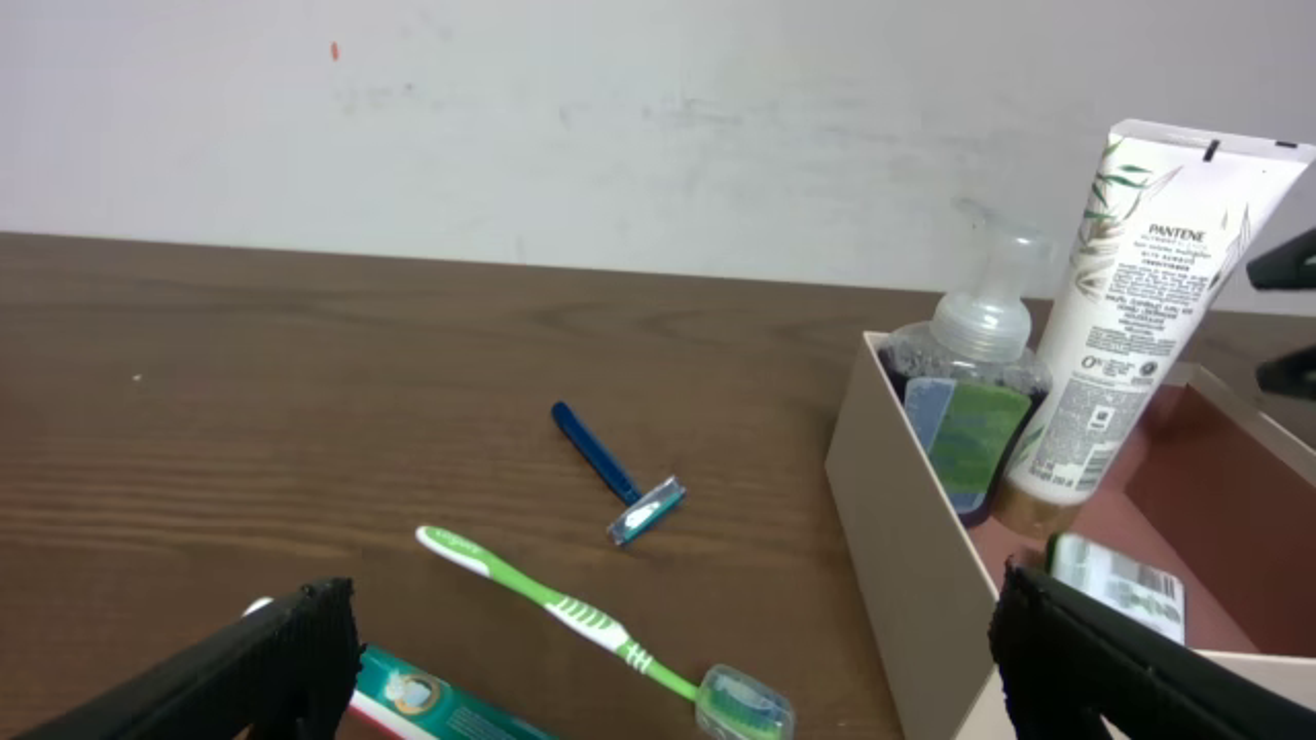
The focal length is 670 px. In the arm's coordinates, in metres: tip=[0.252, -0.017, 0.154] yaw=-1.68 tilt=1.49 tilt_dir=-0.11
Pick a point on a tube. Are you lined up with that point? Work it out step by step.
Tube: at (1189, 186)
Going straight down, the gripper lands: below the image
Error right in the image ≈ 0.218 m
Error up in the image ≈ 0.215 m
Image right, in the arm's axes = (cos(yaw), sin(yaw)) = (cos(-1.68), sin(-1.68)) = (-0.109, -0.994)
Image up, in the arm's axes = (-sin(yaw), cos(yaw)) = (0.994, -0.109)
Move = error right · image right + error up · image up = 0.218 · (-0.109, -0.994) + 0.215 · (0.994, -0.109) = (0.190, -0.240) m
Goal = tip + move = (0.252, -0.017) + (0.190, -0.240) = (0.442, -0.257) m
Length of the move = √(0.190² + (-0.240)²) = 0.306 m
Lined up (within 0.02 m)? 0.306 ≥ 0.02, so no
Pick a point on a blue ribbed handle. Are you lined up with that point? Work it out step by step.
Blue ribbed handle: at (572, 428)
Going straight down, the gripper lands: below the image
Error right in the image ≈ -0.035 m
Error up in the image ≈ 0.253 m
Image right, in the arm's axes = (cos(yaw), sin(yaw)) = (cos(-1.68), sin(-1.68)) = (-0.109, -0.994)
Image up, in the arm's axes = (-sin(yaw), cos(yaw)) = (0.994, -0.109)
Move = error right · image right + error up · image up = -0.035 · (-0.109, -0.994) + 0.253 · (0.994, -0.109) = (0.255, 0.007) m
Goal = tip + move = (0.252, -0.017) + (0.255, 0.007) = (0.507, -0.010) m
Length of the move = √(0.255² + 0.007²) = 0.255 m
Lined up (within 0.02 m)? 0.255 ≥ 0.02, so no
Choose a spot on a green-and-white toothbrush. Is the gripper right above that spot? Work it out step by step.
Green-and-white toothbrush: at (743, 710)
Going straight down, the gripper lands: below the image
Error right in the image ≈ 0.048 m
Error up in the image ≈ 0.079 m
Image right, in the arm's axes = (cos(yaw), sin(yaw)) = (cos(-1.68), sin(-1.68)) = (-0.109, -0.994)
Image up, in the arm's axes = (-sin(yaw), cos(yaw)) = (0.994, -0.109)
Move = error right · image right + error up · image up = 0.048 · (-0.109, -0.994) + 0.079 · (0.994, -0.109) = (0.073, -0.056) m
Goal = tip + move = (0.252, -0.017) + (0.073, -0.056) = (0.325, -0.073) m
Length of the move = √(0.073² + (-0.056)²) = 0.092 m
Lined up (within 0.02 m)? 0.092 ≥ 0.02, so no
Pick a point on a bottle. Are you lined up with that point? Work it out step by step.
Bottle: at (971, 381)
Going straight down, the gripper lands: below the image
Error right in the image ≈ 0.149 m
Error up in the image ≈ 0.196 m
Image right, in the arm's axes = (cos(yaw), sin(yaw)) = (cos(-1.68), sin(-1.68)) = (-0.109, -0.994)
Image up, in the arm's axes = (-sin(yaw), cos(yaw)) = (0.994, -0.109)
Move = error right · image right + error up · image up = 0.149 · (-0.109, -0.994) + 0.196 · (0.994, -0.109) = (0.179, -0.169) m
Goal = tip + move = (0.252, -0.017) + (0.179, -0.169) = (0.431, -0.186) m
Length of the move = √(0.179² + (-0.169)²) = 0.246 m
Lined up (within 0.02 m)? 0.246 ≥ 0.02, so no
